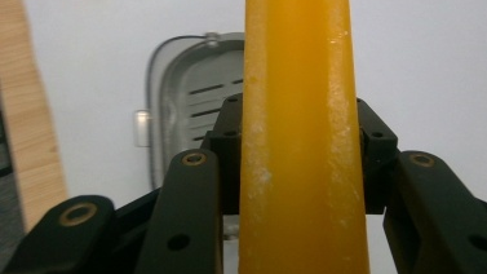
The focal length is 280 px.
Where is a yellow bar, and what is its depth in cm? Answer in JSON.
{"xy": [302, 237], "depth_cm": 6.8}
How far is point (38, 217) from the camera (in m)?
0.197
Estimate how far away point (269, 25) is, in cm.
8.1
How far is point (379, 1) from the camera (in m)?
0.254
